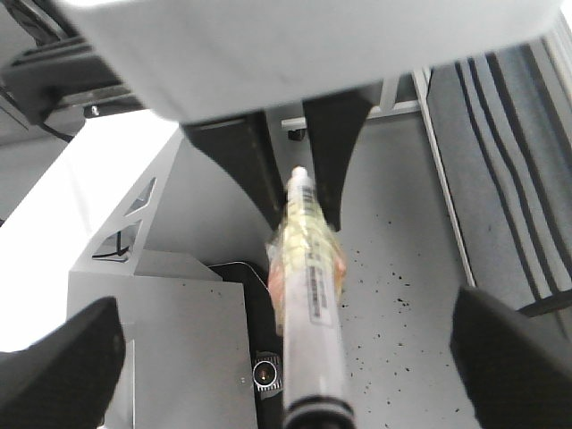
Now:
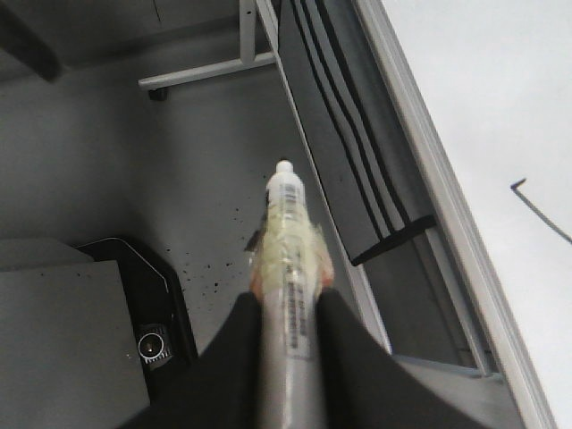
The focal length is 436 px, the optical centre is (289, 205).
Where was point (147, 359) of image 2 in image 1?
[259, 387]
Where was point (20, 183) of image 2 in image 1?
[169, 204]
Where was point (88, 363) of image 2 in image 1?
[211, 377]
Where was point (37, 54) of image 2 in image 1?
moved
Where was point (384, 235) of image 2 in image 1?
[543, 295]
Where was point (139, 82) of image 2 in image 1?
[282, 122]
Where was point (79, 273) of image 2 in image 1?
[213, 289]
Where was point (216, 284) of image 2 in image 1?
hidden
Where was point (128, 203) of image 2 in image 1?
[256, 232]
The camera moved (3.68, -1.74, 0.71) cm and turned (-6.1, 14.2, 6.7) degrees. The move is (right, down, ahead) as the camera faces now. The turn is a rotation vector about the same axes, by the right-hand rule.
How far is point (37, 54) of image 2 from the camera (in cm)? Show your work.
Same point in image 1: it moved, so can't triangulate
Depth ≈ 14.1 cm
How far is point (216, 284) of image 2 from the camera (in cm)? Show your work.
Same point in image 1: hidden, so can't triangulate
Depth ≈ 107.1 cm
